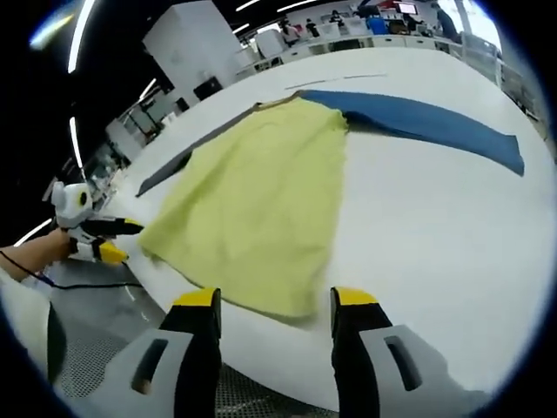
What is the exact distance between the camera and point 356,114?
0.671ft

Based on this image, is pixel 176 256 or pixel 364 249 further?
pixel 176 256

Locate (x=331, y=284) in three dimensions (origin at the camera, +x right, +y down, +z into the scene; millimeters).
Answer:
(40, 53, 120)

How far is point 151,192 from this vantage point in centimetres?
43.1

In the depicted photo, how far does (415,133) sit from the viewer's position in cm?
16.1

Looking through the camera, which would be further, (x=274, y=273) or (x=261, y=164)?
(x=261, y=164)

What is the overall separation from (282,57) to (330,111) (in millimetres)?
2307

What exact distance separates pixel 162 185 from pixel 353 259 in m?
0.460

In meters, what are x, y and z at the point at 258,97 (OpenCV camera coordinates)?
(-0.051, -0.356, 0.506)

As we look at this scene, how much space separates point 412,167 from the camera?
14.3cm

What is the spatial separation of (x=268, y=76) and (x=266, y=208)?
827 millimetres

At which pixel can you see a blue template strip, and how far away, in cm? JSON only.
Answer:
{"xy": [418, 117], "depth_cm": 17.2}

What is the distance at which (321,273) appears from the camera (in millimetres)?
124

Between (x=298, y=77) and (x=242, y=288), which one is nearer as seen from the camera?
(x=242, y=288)

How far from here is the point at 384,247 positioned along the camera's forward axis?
0.119 m

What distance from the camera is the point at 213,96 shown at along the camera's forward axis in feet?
3.499

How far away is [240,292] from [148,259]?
0.674 feet

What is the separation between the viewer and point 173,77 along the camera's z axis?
7.552 feet
